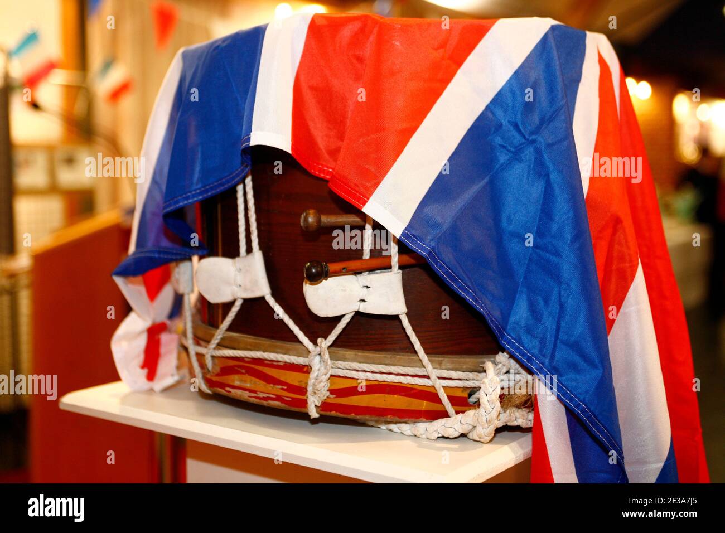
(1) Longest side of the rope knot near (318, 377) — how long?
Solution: 0.083m.
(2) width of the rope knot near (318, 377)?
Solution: 0.022m.
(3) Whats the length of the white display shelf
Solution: 0.492m.
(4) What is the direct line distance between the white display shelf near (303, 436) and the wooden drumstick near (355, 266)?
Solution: 0.196m.
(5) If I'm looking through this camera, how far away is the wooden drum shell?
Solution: 1.076m.
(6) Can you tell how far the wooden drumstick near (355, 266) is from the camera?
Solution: 1.036m.
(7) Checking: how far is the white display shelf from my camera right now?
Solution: 1.086m.
